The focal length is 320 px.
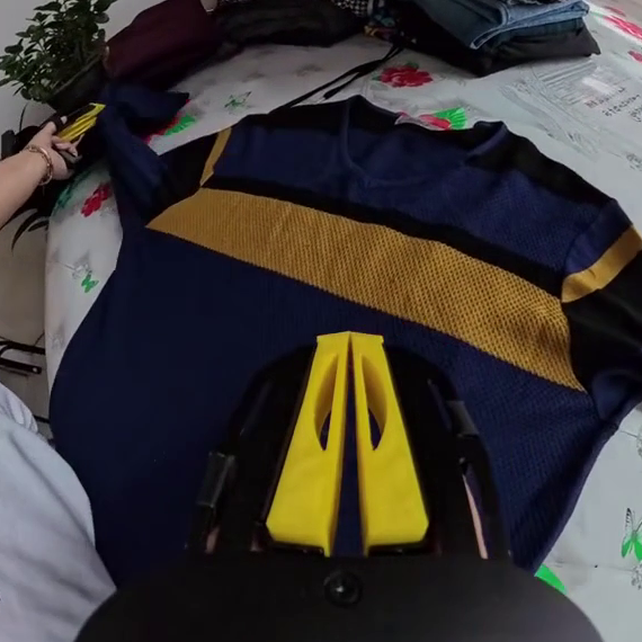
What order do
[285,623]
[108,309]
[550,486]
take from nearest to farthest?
1. [285,623]
2. [550,486]
3. [108,309]

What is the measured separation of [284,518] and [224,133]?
1.725 feet

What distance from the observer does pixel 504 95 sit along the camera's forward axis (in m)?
0.348

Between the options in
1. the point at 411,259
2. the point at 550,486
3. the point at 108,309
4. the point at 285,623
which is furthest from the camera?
the point at 108,309

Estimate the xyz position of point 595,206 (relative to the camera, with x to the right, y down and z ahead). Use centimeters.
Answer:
(27.2, -12.1, 23.5)

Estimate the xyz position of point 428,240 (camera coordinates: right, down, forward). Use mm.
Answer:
(97, -74, 275)

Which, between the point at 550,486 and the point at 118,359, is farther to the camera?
the point at 118,359

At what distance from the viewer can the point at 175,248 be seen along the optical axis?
14.33 inches

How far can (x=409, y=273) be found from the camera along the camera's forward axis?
10.55 inches

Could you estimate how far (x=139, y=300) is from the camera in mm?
347

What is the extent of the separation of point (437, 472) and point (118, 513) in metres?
0.349

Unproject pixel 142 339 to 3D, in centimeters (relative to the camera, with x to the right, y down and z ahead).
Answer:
(-19.9, 1.8, 32.2)

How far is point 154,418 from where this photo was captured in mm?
282

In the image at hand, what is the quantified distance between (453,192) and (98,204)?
1.889 ft

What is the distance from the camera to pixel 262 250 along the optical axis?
322mm

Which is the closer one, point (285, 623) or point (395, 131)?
point (285, 623)

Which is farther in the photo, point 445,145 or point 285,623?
point 445,145

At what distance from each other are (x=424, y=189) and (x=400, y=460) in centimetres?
29.6

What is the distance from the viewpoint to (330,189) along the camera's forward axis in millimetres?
331

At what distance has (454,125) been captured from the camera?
0.340 m

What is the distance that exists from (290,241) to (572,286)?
0.885 ft

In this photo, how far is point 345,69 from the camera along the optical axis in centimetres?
44.9

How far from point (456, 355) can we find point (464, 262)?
0.086 meters
